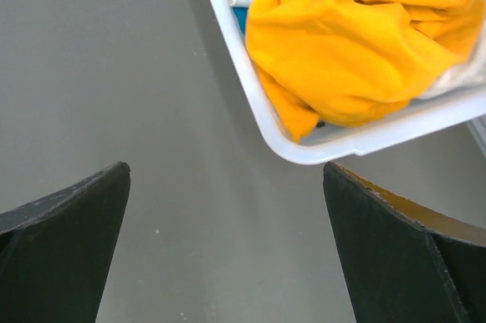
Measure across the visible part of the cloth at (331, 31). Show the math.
Real span ~ 20.0 cm
Endpoints: (247, 31), (479, 31)
Span in the image = 479 - 247 = 232 px
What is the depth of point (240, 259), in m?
0.330
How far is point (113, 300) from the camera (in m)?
0.331
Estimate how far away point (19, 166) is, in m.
0.383
